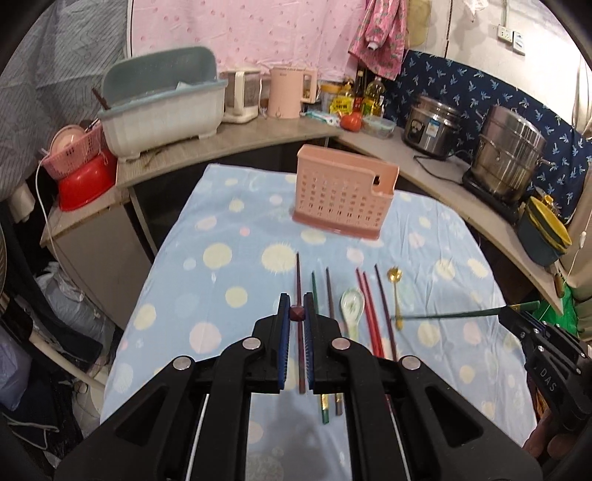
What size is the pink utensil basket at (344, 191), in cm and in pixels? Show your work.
Actual size ≈ 17.9 cm
Edge pixels: (296, 182), (390, 203)
Apparent size = sqrt((390 - 296)^2 + (203 - 182)^2) = 96 px
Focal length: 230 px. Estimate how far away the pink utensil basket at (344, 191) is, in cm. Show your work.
Depth = focal length * actual size / apparent size = 230 * 17.9 / 96 = 42.9 cm
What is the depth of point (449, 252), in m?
0.431
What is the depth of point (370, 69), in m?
0.982
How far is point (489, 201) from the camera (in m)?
0.599
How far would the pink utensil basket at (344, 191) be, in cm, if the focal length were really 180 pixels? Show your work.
Depth = focal length * actual size / apparent size = 180 * 17.9 / 96 = 33.6 cm
